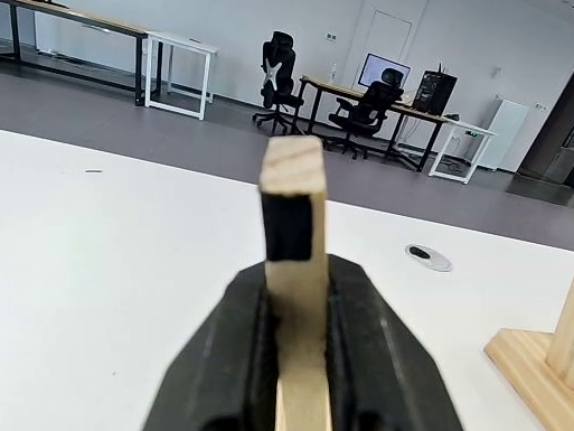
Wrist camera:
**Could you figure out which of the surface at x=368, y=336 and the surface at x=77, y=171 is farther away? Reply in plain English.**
Checking the surface at x=368, y=336 against the surface at x=77, y=171, the farther from the camera turns out to be the surface at x=77, y=171.

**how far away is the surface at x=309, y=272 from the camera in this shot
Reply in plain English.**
Judging by eye, the surface at x=309, y=272 is 6.7 centimeters from the camera.

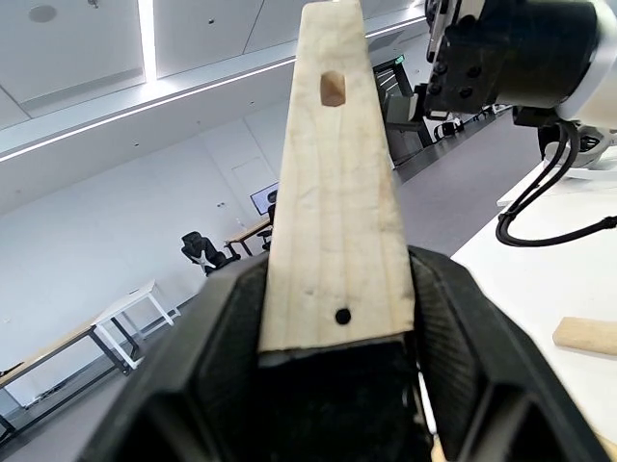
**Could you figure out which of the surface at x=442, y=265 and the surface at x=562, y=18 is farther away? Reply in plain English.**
Checking the surface at x=442, y=265 against the surface at x=562, y=18, the farther from the camera turns out to be the surface at x=562, y=18.

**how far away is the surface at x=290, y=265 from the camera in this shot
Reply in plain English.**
Judging by eye, the surface at x=290, y=265 is 7.9 centimeters from the camera.

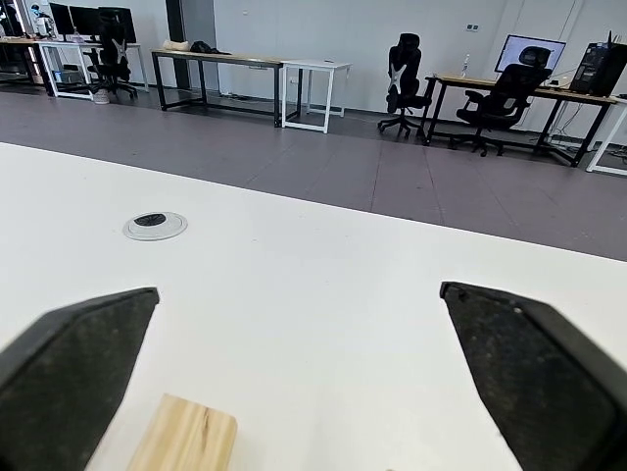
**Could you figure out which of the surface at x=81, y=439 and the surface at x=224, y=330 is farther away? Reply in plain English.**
Checking the surface at x=81, y=439 against the surface at x=224, y=330, the farther from the camera turns out to be the surface at x=224, y=330.

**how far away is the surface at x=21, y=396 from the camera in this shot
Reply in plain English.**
Judging by eye, the surface at x=21, y=396 is 4.4 centimeters from the camera.

